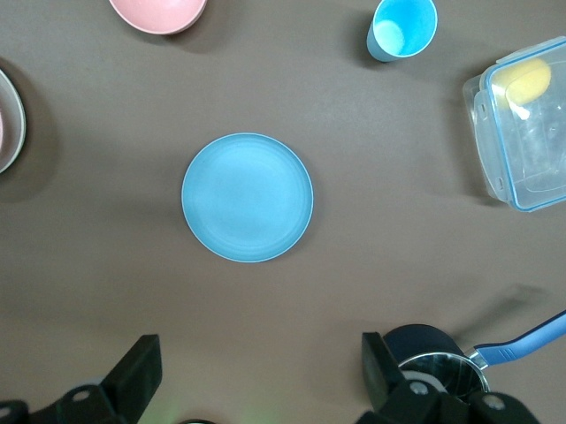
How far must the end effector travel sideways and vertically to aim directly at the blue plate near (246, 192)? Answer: 1.8 in to the left, 1.9 in up
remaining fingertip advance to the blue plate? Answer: 15.0 in
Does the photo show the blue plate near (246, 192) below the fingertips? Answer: no
